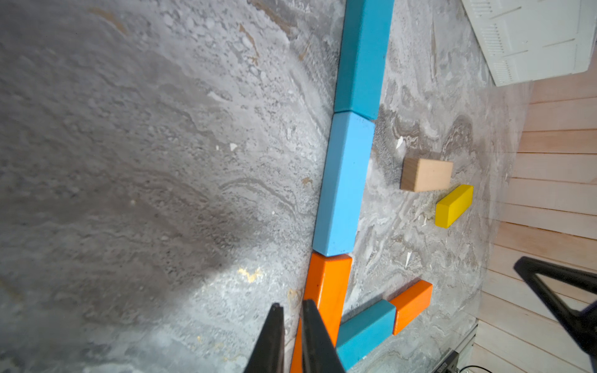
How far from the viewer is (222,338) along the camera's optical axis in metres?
0.114

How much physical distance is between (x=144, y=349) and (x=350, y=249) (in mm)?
123

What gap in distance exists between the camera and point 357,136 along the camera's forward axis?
13.3 cm

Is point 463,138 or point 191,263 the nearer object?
point 191,263

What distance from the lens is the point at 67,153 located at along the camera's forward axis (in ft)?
0.225

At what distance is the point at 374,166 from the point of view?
0.174 meters

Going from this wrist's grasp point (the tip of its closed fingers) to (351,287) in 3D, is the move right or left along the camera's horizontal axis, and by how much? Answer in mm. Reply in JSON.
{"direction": "right", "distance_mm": 51}

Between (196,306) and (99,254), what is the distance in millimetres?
47

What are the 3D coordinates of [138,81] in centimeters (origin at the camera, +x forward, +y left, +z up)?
(7.7, 5.7, 3.8)

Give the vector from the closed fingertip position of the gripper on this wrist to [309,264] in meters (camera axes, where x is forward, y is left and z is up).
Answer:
(0.050, -0.011, 0.002)

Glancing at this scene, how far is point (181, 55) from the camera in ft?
0.272

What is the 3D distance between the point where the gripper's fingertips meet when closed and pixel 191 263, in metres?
0.051

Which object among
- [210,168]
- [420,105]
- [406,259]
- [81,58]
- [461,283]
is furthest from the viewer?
[461,283]

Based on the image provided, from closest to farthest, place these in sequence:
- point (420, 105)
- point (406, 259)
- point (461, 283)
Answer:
point (420, 105), point (406, 259), point (461, 283)

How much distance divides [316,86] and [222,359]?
15.6 centimetres

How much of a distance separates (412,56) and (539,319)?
0.725 m

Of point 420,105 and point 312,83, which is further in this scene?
point 420,105

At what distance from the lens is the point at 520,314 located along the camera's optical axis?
0.535m

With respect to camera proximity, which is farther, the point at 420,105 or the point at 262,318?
the point at 420,105

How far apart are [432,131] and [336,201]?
0.569ft

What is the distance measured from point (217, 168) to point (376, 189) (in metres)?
0.137

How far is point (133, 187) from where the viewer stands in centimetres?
8.1

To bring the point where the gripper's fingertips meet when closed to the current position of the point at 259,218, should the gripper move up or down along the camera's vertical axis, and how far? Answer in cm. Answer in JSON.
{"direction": "up", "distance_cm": 3.6}

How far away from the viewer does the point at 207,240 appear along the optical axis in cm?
10.1

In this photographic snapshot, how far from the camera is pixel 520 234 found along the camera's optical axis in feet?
1.790

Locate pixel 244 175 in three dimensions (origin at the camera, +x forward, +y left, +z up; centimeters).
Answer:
(10.7, 2.5, 0.7)

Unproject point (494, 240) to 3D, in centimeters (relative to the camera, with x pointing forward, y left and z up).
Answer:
(55.8, -54.0, -12.4)
